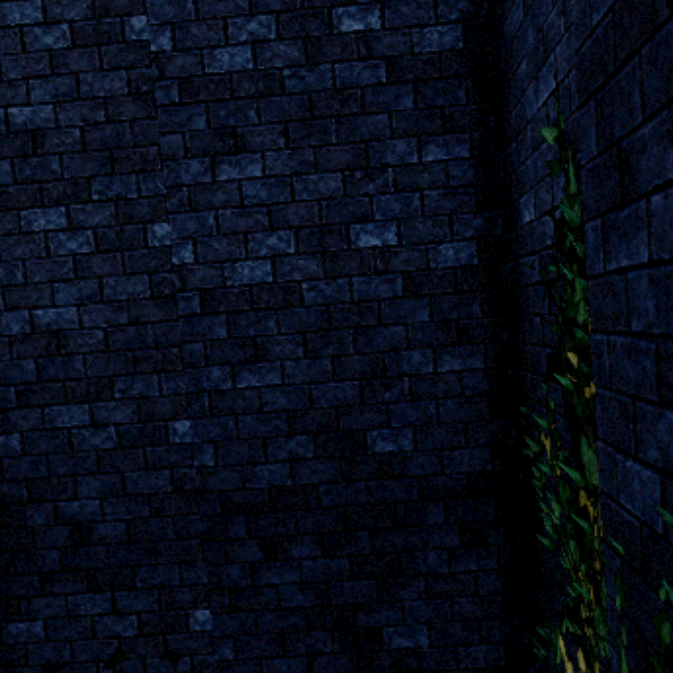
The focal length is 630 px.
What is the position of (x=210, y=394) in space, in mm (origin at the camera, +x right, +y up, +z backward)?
(-959, -448, -4796)

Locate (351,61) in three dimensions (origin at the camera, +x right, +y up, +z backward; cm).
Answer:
(11, 199, -466)

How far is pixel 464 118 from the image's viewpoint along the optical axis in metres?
4.62

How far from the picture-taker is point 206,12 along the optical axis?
15.4 ft

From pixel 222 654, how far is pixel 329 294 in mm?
2950

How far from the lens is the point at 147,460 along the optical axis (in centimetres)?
484

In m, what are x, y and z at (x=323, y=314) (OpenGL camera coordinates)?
(-0.09, 0.16, -4.72)

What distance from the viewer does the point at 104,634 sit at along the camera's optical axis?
4.91m

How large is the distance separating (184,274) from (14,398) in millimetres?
1639

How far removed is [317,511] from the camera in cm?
477

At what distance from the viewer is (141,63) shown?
15.6ft

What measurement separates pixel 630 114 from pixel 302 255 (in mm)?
3187

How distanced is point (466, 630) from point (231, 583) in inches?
73.3

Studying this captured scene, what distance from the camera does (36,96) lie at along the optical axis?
4800 millimetres

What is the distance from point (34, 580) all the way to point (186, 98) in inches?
153

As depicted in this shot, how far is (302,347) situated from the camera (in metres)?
4.74

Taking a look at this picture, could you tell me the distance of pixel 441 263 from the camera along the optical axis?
4661mm

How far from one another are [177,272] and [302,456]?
1.68 m
